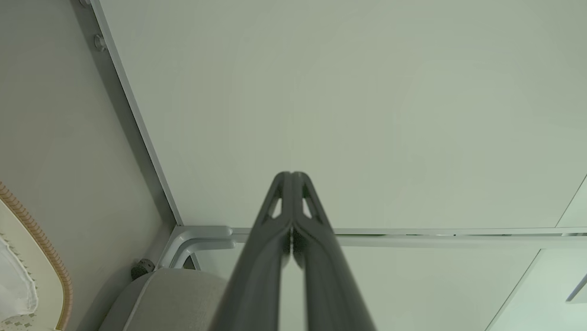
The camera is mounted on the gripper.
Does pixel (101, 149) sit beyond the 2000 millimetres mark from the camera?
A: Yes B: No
B
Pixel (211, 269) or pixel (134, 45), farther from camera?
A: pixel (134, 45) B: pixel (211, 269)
B
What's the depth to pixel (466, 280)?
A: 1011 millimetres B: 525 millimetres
A
